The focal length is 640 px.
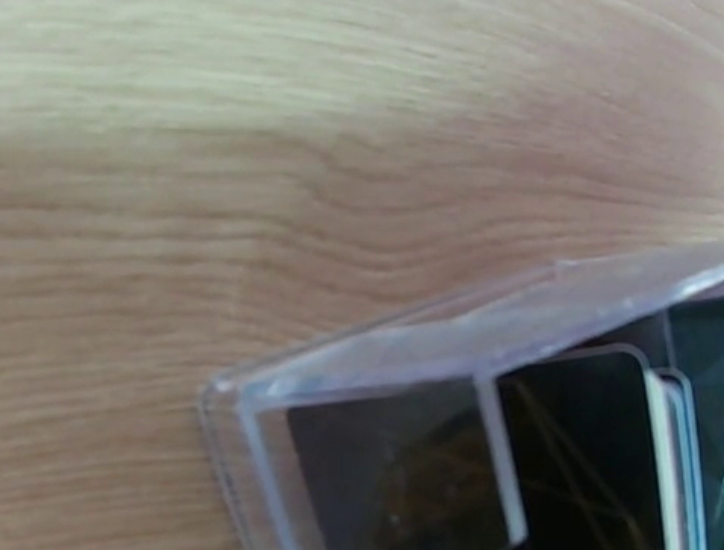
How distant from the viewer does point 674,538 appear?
7.3cm

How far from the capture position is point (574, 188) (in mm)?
159

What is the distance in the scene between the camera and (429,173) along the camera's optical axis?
13.0 cm

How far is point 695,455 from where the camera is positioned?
79mm

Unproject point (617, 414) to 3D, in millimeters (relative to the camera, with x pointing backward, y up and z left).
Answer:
(-75, -17, -32)

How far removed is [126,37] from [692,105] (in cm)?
20.4

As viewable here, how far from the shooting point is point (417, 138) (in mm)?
129

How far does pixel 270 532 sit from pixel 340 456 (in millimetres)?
25

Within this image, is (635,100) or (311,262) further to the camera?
(635,100)

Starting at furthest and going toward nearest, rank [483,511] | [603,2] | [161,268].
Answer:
1. [603,2]
2. [161,268]
3. [483,511]

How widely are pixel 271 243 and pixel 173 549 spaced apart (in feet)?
0.174

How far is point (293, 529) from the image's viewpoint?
3.96 inches

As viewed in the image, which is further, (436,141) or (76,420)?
(436,141)

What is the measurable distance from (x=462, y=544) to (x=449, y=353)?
0.082 feet

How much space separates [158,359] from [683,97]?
0.205m

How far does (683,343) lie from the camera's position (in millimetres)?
88

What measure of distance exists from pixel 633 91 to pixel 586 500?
15.2cm

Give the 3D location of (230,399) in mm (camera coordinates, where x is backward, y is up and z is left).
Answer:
(-99, -19, 21)

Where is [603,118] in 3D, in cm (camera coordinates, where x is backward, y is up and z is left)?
(-17.2, 4.7, -6.9)

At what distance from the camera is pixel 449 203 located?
5.22 inches

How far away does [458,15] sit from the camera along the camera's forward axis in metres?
0.141

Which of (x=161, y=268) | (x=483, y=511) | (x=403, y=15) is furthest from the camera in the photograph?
(x=403, y=15)

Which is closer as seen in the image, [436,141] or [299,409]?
[299,409]
